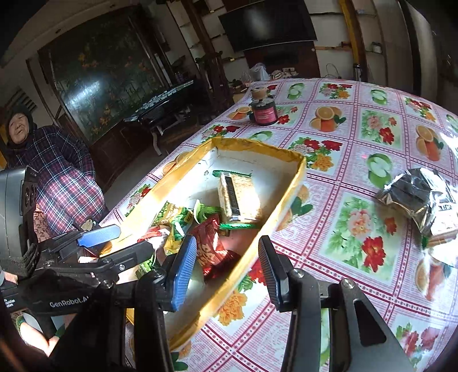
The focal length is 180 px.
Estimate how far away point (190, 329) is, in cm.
12.3
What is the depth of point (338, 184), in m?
0.209
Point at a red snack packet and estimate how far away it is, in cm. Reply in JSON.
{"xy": [215, 260], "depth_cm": 17.3}
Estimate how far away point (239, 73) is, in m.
2.329
